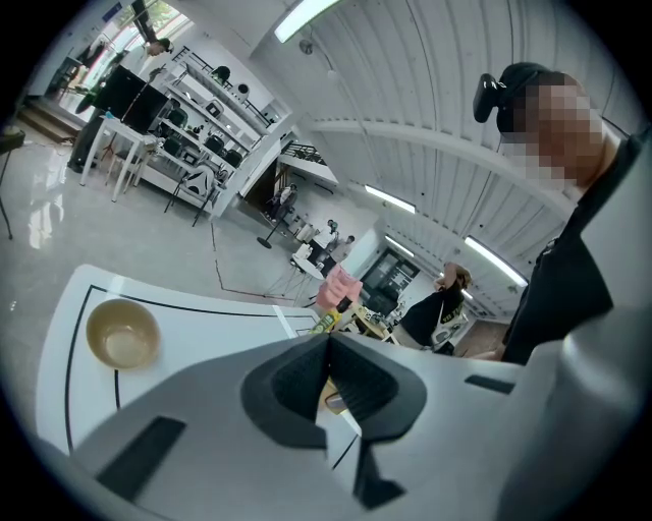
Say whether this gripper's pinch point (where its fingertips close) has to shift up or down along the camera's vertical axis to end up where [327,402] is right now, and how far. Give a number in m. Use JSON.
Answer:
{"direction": "down", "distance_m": 0.239}

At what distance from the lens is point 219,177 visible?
378.9cm

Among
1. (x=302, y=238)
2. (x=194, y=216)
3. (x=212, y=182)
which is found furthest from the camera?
(x=302, y=238)

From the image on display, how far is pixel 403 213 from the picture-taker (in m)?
3.295

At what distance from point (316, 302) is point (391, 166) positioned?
273.9 cm

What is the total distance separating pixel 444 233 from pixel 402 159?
176.1 centimetres

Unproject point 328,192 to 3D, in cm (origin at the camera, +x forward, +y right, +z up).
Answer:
(436.6, 4.9, 200.2)

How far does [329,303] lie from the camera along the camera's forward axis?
224.4 centimetres

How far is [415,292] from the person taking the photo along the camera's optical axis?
3.932m

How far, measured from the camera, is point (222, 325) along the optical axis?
1.010 ft

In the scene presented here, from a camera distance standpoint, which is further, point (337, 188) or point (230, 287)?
point (337, 188)

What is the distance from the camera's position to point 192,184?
1508mm

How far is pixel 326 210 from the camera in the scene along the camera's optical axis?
4.293 meters

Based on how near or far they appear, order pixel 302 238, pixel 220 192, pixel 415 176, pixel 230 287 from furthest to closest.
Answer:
pixel 302 238, pixel 220 192, pixel 415 176, pixel 230 287

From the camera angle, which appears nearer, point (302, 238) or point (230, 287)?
point (230, 287)

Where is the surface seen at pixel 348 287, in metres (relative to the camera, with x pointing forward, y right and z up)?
(2.740, 0.398, -0.501)

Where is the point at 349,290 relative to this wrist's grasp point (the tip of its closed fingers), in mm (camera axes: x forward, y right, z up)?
(2589, 403, -496)

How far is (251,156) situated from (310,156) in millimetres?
2623

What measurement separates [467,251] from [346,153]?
3329 millimetres

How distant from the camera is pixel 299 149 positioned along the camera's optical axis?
4.720 metres

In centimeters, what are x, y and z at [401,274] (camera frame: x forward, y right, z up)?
(402.5, 208.4, -40.2)

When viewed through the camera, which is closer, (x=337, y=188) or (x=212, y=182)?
(x=212, y=182)

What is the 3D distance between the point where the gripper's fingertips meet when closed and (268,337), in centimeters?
36.4

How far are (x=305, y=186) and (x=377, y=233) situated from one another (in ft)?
9.013

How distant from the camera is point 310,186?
15.196 feet

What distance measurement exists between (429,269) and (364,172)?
10.059 ft

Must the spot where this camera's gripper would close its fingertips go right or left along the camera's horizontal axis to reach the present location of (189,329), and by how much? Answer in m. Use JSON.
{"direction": "left", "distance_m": 0.286}
